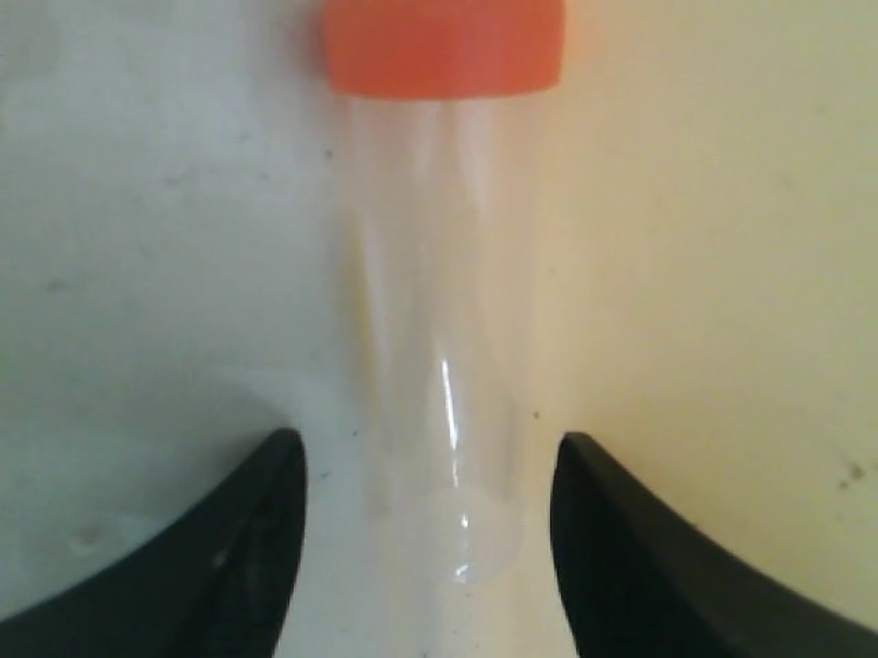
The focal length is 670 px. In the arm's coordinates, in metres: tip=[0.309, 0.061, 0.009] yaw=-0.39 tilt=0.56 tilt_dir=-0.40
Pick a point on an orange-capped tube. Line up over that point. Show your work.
Orange-capped tube: pixel (441, 343)
Spot straight below the gripper: (404, 450)
Offset right in the picture: about 0.006 m
Offset up in the picture: about 0.022 m
Picture right, in the arm's axes = (cos(yaw), sin(yaw)) = (cos(-0.39), sin(-0.39)) = (0.925, -0.380)
Picture up, in the arm's axes = (-sin(yaw), cos(yaw)) = (0.380, 0.925)
Move = offset right * picture right + offset up * picture up = 0.006 * (0.925, -0.380) + 0.022 * (0.380, 0.925) = (0.014, 0.018) m
New position = tip + move = (0.309, 0.061) + (0.014, 0.018) = (0.323, 0.079) m
Distance to move = sqrt(0.014^2 + 0.018^2) = 0.023 m
Lined up before the move (within 0.02 m)? 0.023 >= 0.02, so no
